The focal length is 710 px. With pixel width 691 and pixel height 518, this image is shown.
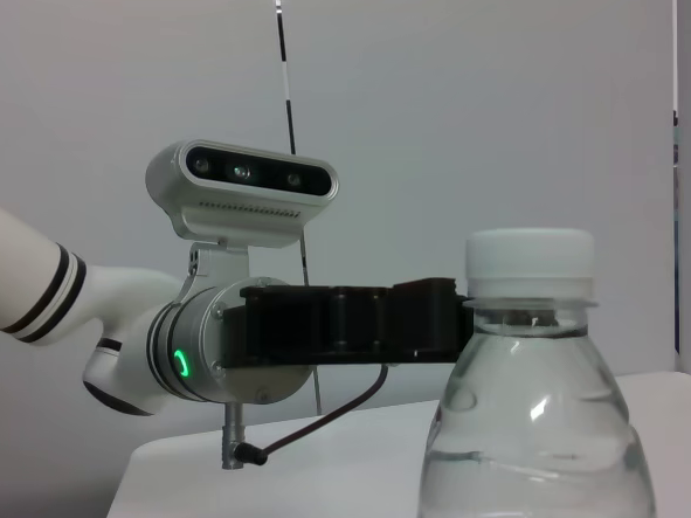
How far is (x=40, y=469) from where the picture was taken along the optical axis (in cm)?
72.8

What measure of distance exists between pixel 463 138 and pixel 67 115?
392 mm

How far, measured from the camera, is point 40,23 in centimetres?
67.5

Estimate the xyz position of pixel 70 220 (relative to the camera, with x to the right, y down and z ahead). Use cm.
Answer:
(-27.1, -3.8, 70.9)

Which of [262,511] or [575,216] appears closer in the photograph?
[262,511]

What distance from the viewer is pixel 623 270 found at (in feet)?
2.53

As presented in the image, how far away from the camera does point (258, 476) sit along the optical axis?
24.56 inches

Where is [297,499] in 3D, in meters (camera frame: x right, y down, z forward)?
(-0.039, 0.195, 0.576)

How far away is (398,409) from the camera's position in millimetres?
742

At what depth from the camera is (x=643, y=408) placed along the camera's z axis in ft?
2.28

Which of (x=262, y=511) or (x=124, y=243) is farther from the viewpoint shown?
(x=124, y=243)

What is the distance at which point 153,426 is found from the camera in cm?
73.2

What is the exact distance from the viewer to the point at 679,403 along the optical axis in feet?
2.30

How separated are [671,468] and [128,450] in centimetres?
51.2

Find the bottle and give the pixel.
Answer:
[534, 422]

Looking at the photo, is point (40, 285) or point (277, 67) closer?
point (40, 285)

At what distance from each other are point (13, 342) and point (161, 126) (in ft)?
0.84

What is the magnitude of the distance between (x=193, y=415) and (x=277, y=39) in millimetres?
390
